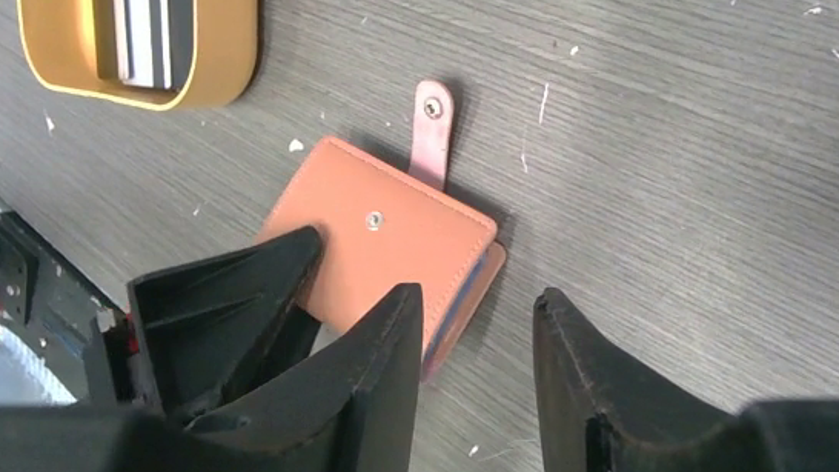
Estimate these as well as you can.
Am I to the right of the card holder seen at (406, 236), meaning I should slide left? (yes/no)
yes

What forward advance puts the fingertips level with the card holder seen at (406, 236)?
Approximately 10.2cm.

